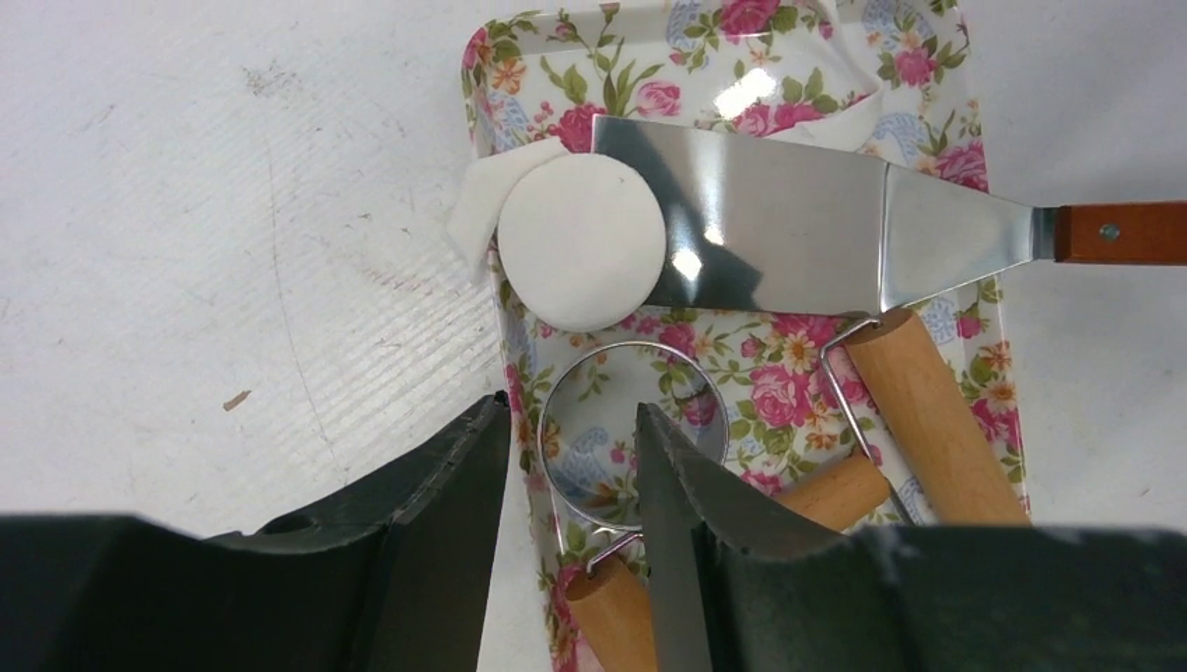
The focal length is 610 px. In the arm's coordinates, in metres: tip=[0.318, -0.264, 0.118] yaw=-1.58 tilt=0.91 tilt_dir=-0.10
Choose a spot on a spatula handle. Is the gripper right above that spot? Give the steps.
Spatula handle: at (1127, 231)
Going straight down, the gripper lands at: (551, 389)
Offset right in the image ≈ 0.207 m
Offset up in the image ≈ 0.060 m
Image right, in the arm's axes = (cos(yaw), sin(yaw)) = (cos(-1.58), sin(-1.58)) = (-0.009, -1.000)
Image up, in the arm's axes = (-sin(yaw), cos(yaw)) = (1.000, -0.009)
Move = offset right · image right + offset up · image up = 0.207 · (-0.009, -1.000) + 0.060 · (1.000, -0.009) = (0.058, -0.208) m
New position = tip + move = (0.318, -0.264) + (0.058, -0.208) = (0.376, -0.472) m
Length of the move = √(0.058² + (-0.208)²) = 0.216 m
Lined up (within 0.02 m)? 0.216 ≥ 0.02, so no
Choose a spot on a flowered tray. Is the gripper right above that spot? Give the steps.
Flowered tray: at (640, 62)
Going straight down, the gripper lands at: (551, 389)
Offset right in the image ≈ 0.037 m
Offset up in the image ≈ 0.137 m
Image right, in the arm's axes = (cos(yaw), sin(yaw)) = (cos(-1.58), sin(-1.58)) = (-0.009, -1.000)
Image up, in the arm's axes = (-sin(yaw), cos(yaw)) = (1.000, -0.009)
Move = offset right · image right + offset up · image up = 0.037 · (-0.009, -1.000) + 0.137 · (1.000, -0.009) = (0.137, -0.038) m
New position = tip + move = (0.318, -0.264) + (0.137, -0.038) = (0.455, -0.302) m
Length of the move = √(0.137² + (-0.038)²) = 0.142 m
Lined up (within 0.02 m)? 0.142 ≥ 0.02, so no
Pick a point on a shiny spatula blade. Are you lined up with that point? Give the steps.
Shiny spatula blade: at (813, 230)
Going straight down, the gripper lands at: (551, 389)
Offset right in the image ≈ 0.112 m
Offset up in the image ≈ 0.068 m
Image right, in the arm's axes = (cos(yaw), sin(yaw)) = (cos(-1.58), sin(-1.58)) = (-0.009, -1.000)
Image up, in the arm's axes = (-sin(yaw), cos(yaw)) = (1.000, -0.009)
Move = offset right · image right + offset up · image up = 0.112 · (-0.009, -1.000) + 0.068 · (1.000, -0.009) = (0.067, -0.113) m
New position = tip + move = (0.318, -0.264) + (0.067, -0.113) = (0.385, -0.377) m
Length of the move = √(0.067² + (-0.113)²) = 0.131 m
Lined up (within 0.02 m)? 0.131 ≥ 0.02, so no
